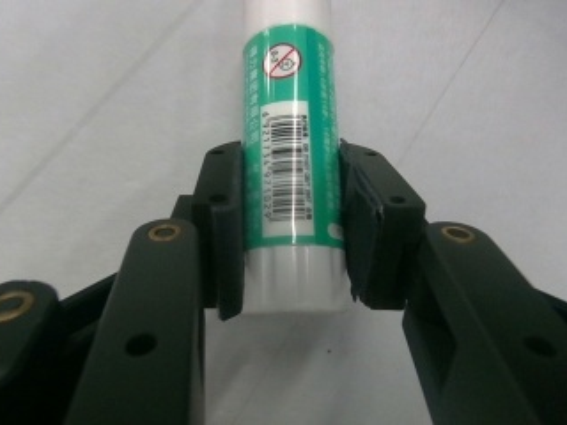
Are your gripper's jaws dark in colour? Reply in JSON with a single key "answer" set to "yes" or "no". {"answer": "yes"}
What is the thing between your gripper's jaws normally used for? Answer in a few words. Sticking paper together.
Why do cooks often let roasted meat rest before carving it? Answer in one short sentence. Resting helps the meat keep more of its juices when it is cut.
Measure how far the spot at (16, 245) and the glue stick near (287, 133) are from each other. Roughly 3.4 in.
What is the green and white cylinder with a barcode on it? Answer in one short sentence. It looks like a glue stick.
